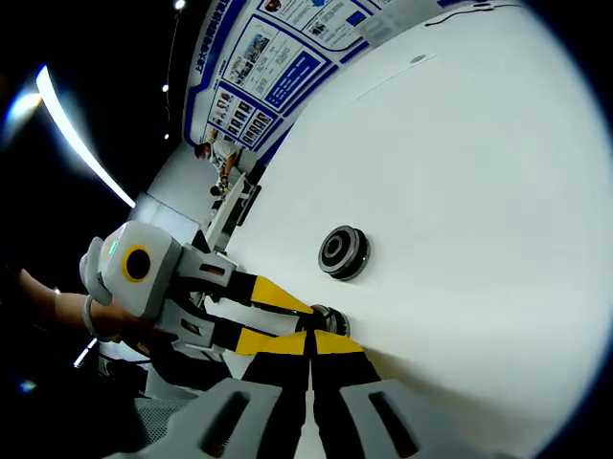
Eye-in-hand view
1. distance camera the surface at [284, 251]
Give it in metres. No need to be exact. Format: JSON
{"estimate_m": 0.28}
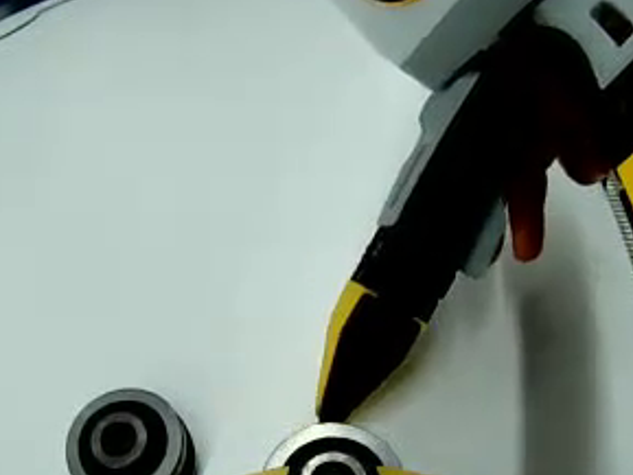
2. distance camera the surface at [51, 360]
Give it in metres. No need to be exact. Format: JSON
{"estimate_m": 0.17}
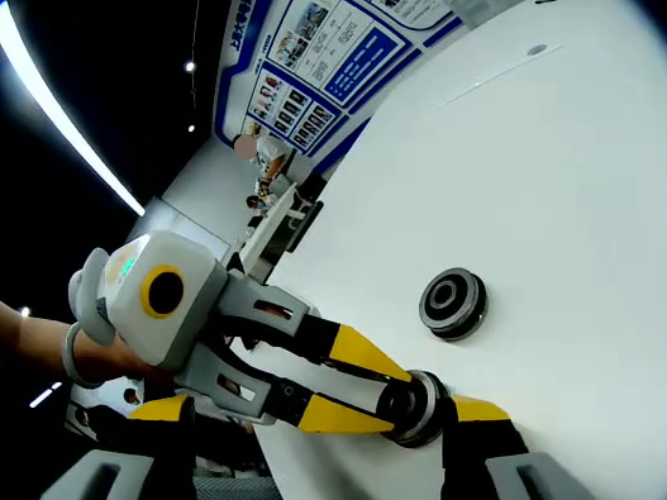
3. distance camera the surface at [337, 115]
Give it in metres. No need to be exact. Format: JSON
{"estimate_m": 2.80}
